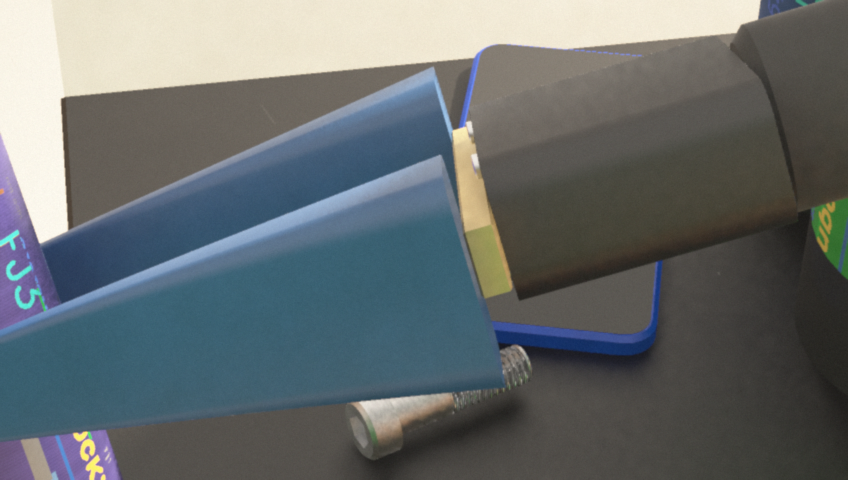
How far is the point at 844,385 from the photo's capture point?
58.3cm

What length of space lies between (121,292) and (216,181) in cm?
8.3

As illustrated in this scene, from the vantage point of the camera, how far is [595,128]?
0.380 metres

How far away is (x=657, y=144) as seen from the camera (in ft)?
1.231

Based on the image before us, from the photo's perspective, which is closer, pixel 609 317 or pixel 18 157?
pixel 609 317

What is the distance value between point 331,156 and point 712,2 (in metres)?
0.624

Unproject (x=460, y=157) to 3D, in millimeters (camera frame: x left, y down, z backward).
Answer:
(-8, -18, -428)

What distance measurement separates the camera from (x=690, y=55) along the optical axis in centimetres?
41.9

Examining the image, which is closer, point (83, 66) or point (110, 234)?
point (110, 234)

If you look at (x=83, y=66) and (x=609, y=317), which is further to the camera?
(x=83, y=66)

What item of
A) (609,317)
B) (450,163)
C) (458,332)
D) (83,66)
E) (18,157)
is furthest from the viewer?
(18,157)

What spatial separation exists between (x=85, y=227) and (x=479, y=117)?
9.6 centimetres

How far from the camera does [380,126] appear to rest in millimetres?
445

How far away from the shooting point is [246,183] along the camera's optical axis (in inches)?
17.62

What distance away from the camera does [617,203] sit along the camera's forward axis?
37.8 cm

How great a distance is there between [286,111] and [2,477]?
12.10 inches

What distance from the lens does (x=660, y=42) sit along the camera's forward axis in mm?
722

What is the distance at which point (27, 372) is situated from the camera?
0.376m

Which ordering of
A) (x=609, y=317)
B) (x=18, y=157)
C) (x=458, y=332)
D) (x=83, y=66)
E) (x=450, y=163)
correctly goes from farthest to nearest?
1. (x=18, y=157)
2. (x=83, y=66)
3. (x=609, y=317)
4. (x=450, y=163)
5. (x=458, y=332)

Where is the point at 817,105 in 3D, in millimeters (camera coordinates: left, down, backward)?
(-77, -26, -389)

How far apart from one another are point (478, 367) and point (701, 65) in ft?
0.296

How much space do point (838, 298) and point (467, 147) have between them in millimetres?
177

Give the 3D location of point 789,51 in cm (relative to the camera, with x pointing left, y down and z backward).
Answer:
(-7.2, -3.7, -39.2)
